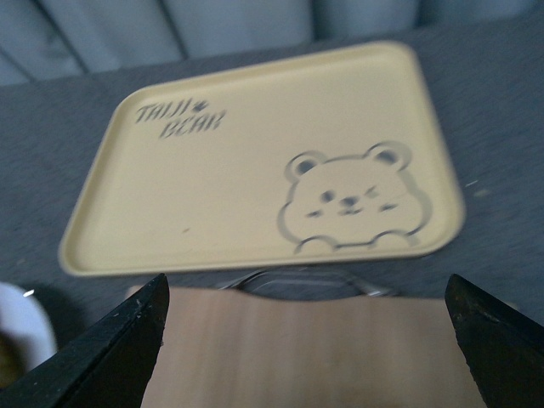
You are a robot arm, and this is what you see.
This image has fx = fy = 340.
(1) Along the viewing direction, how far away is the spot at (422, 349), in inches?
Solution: 6.7 inches, roughly.
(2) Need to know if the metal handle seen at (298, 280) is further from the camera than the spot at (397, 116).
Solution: nope
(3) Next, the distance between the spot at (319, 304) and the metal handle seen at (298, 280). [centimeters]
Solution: I get 2.8 centimeters.
